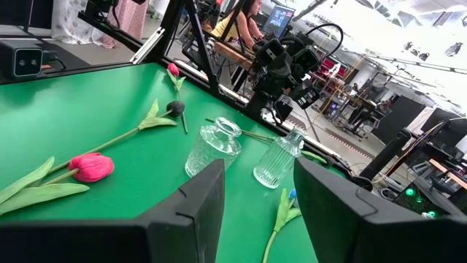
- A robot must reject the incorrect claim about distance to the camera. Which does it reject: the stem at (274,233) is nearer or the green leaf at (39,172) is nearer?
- The stem is nearer
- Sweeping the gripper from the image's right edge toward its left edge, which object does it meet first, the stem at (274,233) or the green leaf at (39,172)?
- The stem
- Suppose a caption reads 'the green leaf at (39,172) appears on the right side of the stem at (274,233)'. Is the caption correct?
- No
